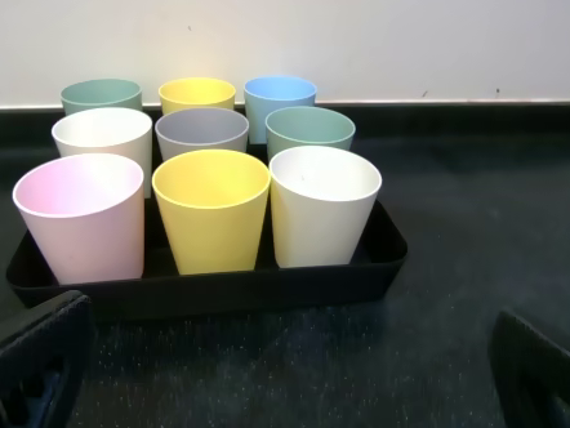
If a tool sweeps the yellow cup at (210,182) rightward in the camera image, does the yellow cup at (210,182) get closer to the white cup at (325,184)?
yes
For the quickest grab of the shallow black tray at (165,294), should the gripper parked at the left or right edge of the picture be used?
left
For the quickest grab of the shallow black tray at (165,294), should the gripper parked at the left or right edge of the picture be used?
left
